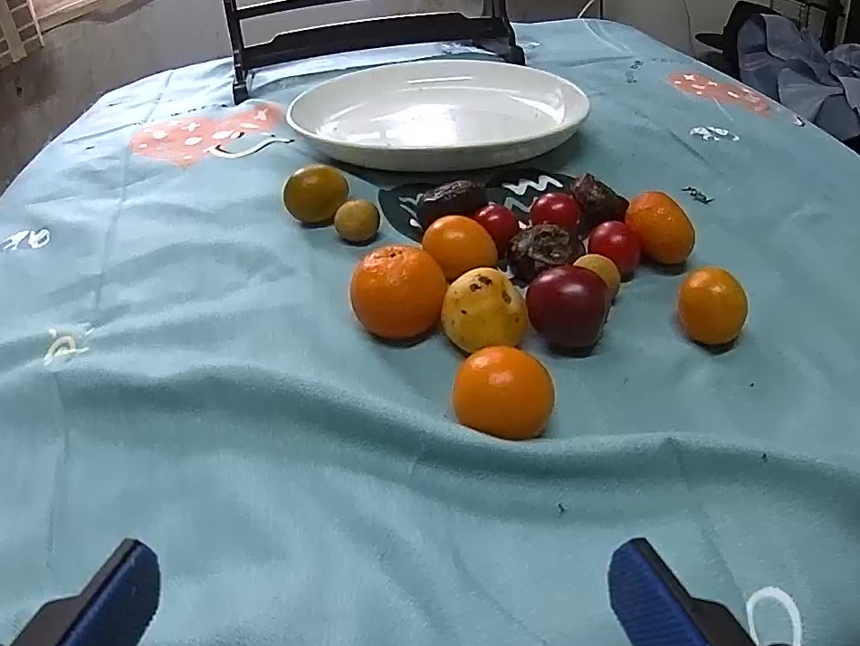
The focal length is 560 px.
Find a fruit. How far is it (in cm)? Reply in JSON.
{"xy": [500, 387], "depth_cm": 20.1}
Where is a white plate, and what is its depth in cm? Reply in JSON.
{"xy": [450, 113], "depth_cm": 46.5}
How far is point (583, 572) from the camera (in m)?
0.17
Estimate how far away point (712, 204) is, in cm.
33.5
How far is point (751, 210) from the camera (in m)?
0.33
